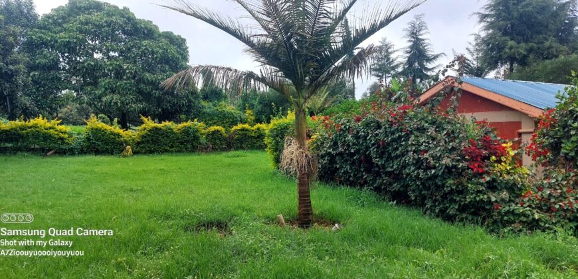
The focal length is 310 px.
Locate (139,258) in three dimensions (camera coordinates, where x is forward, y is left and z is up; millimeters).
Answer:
(3057, 1470, -1164)

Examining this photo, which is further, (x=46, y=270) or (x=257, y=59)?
(x=257, y=59)

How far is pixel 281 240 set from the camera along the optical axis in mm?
3465

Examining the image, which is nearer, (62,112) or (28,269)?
(28,269)

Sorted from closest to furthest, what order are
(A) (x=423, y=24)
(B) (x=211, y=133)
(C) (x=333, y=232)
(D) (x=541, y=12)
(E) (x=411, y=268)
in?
(E) (x=411, y=268) → (C) (x=333, y=232) → (B) (x=211, y=133) → (D) (x=541, y=12) → (A) (x=423, y=24)

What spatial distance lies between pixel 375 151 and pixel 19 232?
5.07 m

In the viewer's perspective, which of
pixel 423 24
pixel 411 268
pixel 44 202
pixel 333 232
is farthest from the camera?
pixel 423 24

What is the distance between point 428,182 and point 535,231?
1.32 meters

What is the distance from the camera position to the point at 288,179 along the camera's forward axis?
7188mm

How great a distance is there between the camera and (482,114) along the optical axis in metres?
6.96

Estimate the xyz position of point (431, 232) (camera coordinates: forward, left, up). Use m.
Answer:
(3.64, -1.67, -1.08)

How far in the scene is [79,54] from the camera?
51.5ft

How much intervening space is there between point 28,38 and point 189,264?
17609mm

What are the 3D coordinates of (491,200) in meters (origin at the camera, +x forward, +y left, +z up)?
(3.90, -2.54, -0.76)

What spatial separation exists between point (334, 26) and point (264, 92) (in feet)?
4.17

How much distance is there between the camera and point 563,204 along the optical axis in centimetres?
372

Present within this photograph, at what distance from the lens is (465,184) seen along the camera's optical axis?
164 inches

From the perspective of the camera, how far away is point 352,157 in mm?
6152

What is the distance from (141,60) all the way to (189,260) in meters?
15.8

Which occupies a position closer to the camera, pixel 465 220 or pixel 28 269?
pixel 28 269

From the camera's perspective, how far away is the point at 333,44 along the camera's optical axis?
13.4ft

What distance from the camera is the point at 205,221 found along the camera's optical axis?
4098 millimetres

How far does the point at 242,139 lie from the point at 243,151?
88 centimetres
